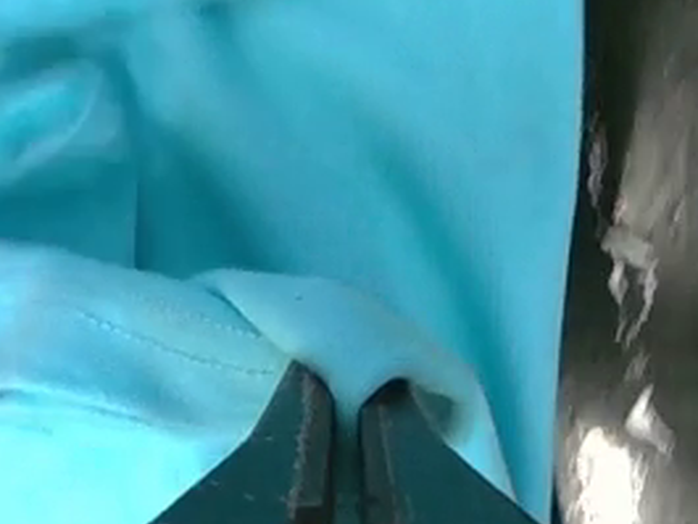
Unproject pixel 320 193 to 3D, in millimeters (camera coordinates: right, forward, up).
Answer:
(-5, 195, 13)

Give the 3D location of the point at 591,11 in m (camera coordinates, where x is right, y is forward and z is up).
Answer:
(0.044, 0.187, 0.046)

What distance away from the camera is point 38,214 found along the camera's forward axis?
7.84 inches

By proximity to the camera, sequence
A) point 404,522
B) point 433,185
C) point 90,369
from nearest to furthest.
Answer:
1. point 404,522
2. point 90,369
3. point 433,185

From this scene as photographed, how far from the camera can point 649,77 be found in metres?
0.188

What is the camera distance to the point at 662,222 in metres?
0.195

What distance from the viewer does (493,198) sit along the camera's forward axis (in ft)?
0.625

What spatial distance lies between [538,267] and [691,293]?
0.032m

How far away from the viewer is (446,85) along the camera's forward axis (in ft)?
0.618

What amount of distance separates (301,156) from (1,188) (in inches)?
2.27

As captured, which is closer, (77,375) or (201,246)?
(77,375)

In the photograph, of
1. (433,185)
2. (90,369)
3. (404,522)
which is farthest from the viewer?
(433,185)

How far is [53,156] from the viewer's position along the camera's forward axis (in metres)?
0.195

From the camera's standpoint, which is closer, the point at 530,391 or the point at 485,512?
the point at 485,512

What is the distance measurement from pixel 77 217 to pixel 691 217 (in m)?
0.117

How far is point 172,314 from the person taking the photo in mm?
169

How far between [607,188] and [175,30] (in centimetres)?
8.7

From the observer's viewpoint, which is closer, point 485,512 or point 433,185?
point 485,512

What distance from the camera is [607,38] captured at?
0.188m

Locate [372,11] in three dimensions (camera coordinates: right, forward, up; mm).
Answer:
(4, 188, 46)

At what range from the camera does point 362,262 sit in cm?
19.6

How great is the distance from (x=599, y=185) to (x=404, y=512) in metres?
0.119

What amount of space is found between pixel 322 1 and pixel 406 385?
3.38 inches
